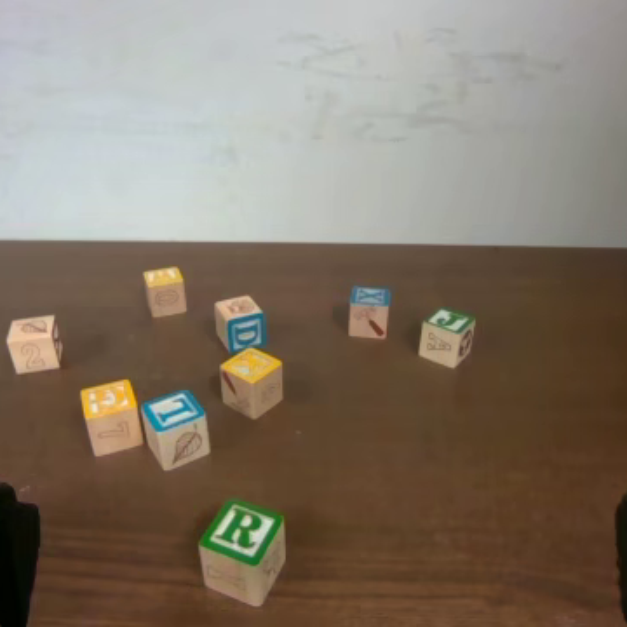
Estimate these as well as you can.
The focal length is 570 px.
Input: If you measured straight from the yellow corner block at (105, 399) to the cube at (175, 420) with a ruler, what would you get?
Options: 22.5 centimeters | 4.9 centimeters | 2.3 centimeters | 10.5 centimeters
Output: 4.9 centimeters
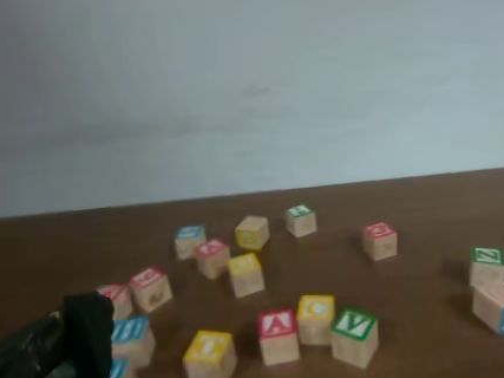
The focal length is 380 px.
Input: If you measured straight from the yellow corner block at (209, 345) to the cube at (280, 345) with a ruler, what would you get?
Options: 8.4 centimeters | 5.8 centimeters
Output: 5.8 centimeters
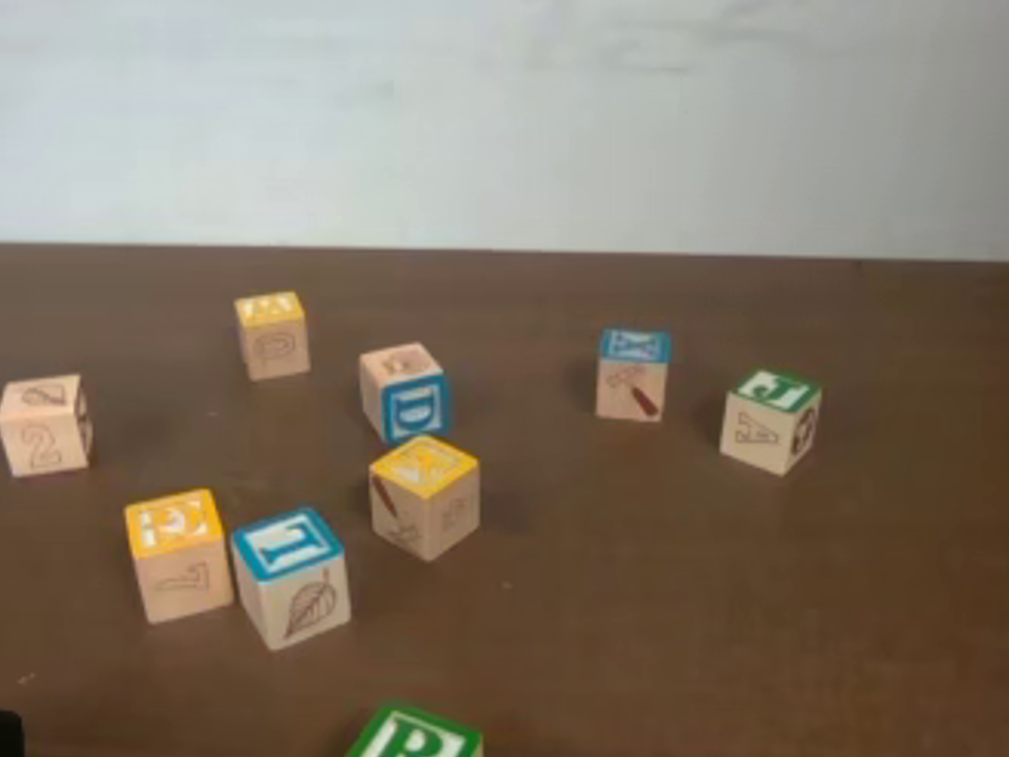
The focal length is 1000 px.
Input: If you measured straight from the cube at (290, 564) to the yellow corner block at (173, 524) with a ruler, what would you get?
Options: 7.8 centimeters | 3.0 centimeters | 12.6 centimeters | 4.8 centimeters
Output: 4.8 centimeters
